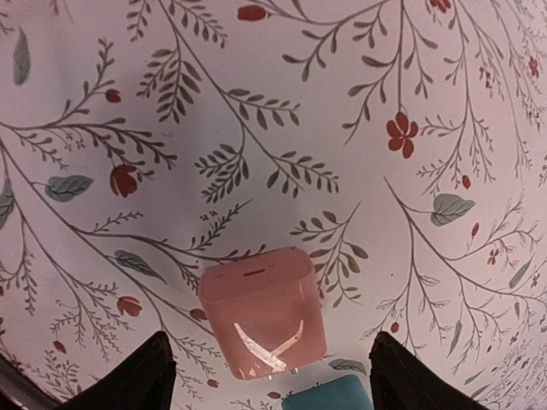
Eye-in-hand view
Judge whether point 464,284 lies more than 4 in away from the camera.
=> Yes
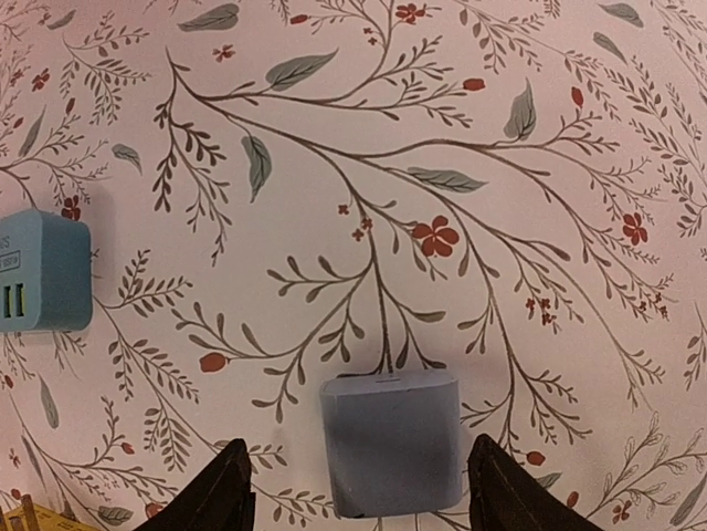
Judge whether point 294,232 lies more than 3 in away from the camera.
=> Yes
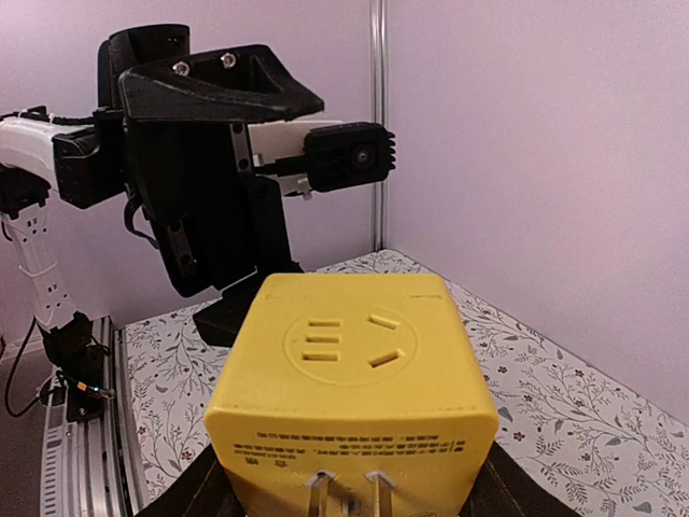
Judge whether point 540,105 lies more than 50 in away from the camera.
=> No
